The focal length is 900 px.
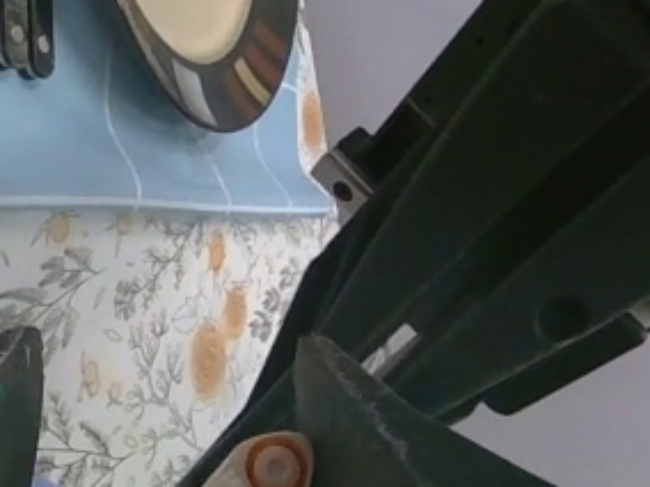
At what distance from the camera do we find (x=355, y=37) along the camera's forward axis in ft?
2.11

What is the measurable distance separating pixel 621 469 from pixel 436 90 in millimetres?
592

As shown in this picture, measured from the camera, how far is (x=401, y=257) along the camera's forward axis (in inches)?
6.81

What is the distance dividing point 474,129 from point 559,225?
2.3 cm

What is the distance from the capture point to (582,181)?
0.540ft

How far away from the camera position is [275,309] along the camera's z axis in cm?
53.4

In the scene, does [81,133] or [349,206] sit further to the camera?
[81,133]

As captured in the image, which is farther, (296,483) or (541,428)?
(541,428)

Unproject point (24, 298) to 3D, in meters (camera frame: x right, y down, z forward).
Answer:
(-0.105, 0.019, 0.302)

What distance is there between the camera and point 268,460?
13.2cm

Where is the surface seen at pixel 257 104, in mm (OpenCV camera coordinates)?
(-34, -68, 440)

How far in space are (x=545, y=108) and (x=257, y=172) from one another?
319mm

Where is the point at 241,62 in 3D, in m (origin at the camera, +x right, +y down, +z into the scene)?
(-0.041, -0.088, 0.438)

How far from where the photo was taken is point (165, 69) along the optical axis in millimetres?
349

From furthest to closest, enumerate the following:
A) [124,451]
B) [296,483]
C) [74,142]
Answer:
[124,451], [74,142], [296,483]

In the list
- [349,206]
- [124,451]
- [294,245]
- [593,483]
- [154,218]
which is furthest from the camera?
[593,483]

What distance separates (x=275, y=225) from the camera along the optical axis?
21.06 inches

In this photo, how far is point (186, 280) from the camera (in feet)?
1.39

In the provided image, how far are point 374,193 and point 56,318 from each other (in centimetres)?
16.3

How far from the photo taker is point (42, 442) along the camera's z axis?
1.018 ft

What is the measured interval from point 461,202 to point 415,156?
0.02m

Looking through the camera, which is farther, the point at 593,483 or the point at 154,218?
the point at 593,483
